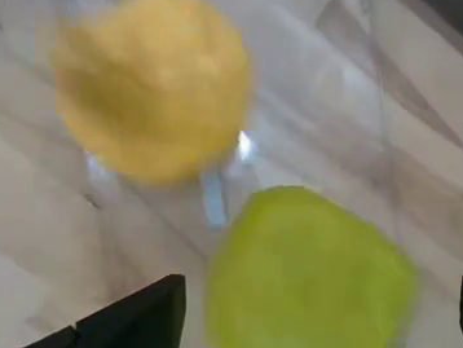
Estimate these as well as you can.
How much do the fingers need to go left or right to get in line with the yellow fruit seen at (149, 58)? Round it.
Left 6 centimetres.
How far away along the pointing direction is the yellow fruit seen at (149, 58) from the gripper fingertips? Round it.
6 centimetres.
